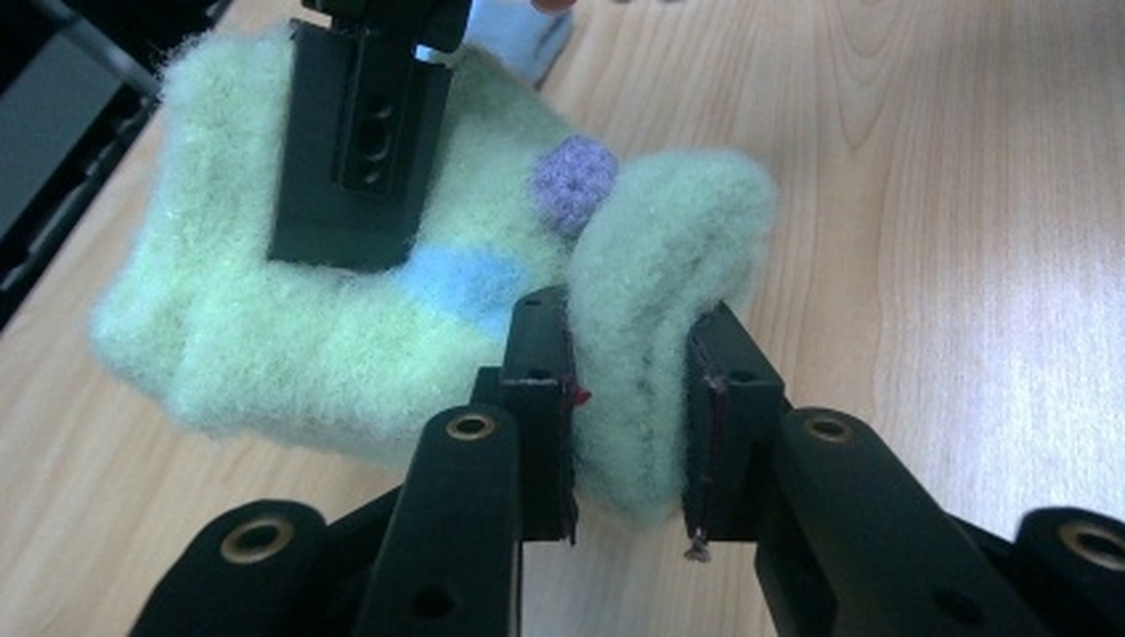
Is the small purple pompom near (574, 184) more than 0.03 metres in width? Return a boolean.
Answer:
False
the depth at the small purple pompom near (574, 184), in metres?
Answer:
Approximately 0.089 metres.
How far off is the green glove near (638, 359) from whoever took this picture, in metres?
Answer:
The depth is 0.085 metres.
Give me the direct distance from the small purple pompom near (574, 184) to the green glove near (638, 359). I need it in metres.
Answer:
0.029 metres or so.
